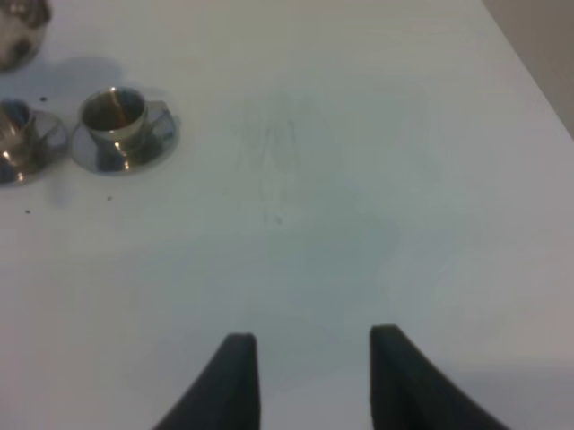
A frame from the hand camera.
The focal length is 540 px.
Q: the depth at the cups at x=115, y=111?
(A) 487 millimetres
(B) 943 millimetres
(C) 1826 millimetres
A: (A) 487 millimetres
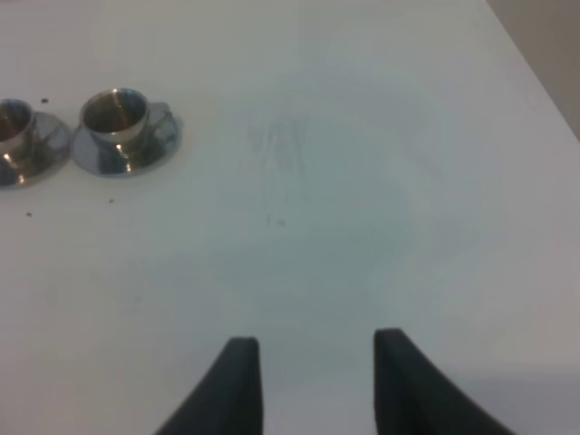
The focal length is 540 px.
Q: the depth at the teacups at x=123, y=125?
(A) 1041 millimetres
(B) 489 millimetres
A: (B) 489 millimetres
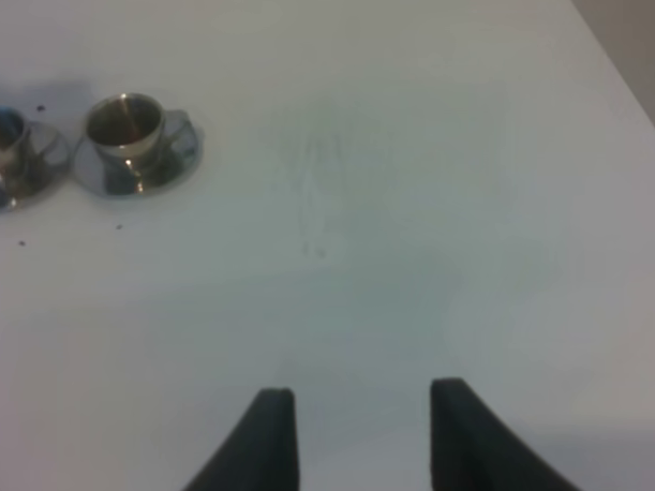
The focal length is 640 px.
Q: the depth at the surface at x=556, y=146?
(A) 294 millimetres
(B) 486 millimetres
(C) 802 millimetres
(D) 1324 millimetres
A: (B) 486 millimetres
